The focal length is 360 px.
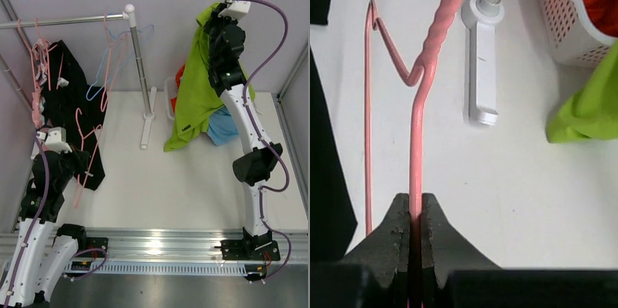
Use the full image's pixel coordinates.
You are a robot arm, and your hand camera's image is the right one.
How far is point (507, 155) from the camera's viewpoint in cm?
47.7

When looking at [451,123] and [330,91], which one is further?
[451,123]

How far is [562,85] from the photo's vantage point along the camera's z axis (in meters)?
0.567

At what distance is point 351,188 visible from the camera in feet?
1.227

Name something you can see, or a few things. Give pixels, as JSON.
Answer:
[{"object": "pink hanger", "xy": [418, 120]}]

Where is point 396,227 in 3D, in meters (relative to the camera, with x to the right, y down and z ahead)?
(-0.020, 0.022, 0.103)

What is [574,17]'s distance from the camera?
496mm

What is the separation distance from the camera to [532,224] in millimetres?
452

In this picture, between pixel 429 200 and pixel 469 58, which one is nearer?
pixel 429 200

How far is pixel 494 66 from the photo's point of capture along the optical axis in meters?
0.503

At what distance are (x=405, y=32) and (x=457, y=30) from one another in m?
0.083

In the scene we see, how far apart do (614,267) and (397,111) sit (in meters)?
0.338

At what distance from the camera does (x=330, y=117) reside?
394 mm

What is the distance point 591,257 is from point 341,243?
310mm

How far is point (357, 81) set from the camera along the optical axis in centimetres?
42.6

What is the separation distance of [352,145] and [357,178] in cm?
4.0

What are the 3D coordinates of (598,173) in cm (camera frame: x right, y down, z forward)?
(18.6, 2.9, 53.0)

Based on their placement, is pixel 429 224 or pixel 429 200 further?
pixel 429 200
